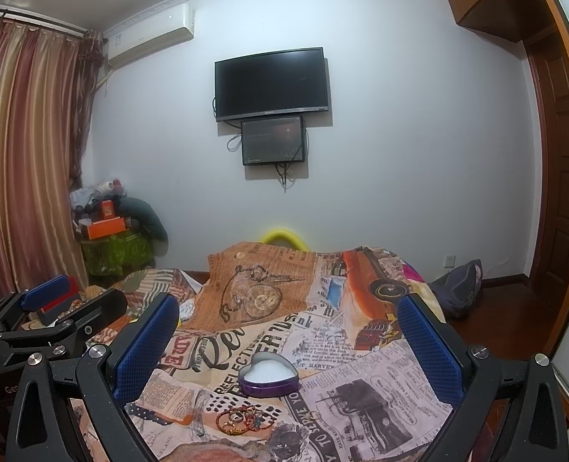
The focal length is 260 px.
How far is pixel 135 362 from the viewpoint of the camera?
72mm

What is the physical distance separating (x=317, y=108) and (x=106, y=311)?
1571 mm

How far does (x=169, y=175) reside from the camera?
177.1cm

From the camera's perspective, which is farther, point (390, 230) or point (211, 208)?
point (211, 208)

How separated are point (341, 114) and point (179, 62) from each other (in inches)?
50.43

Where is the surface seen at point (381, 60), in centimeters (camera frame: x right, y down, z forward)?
(63.6, -111.5, 134.9)

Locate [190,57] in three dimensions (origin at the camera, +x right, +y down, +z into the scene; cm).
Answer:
(-70.9, -128.7, 153.1)

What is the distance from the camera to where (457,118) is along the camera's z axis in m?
1.349

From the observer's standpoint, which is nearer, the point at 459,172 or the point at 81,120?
the point at 459,172

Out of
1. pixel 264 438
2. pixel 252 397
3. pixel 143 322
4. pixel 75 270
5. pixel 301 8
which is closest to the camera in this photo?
pixel 143 322

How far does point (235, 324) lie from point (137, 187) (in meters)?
1.619

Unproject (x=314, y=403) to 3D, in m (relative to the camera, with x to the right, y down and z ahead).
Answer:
(0.047, 0.277, 0.347)

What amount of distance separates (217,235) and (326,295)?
120.3 centimetres

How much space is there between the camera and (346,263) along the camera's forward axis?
1.006 meters

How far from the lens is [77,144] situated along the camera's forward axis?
1627 millimetres

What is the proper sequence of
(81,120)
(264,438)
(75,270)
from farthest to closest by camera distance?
(81,120) → (75,270) → (264,438)

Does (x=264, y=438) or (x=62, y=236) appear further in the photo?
(x=62, y=236)

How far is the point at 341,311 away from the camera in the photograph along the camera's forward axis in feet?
2.273

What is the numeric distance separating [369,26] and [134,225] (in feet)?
7.109

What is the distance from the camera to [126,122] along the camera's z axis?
5.650ft

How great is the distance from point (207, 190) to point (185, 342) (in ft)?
4.526

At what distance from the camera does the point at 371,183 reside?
1571mm

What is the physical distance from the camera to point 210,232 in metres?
1.827
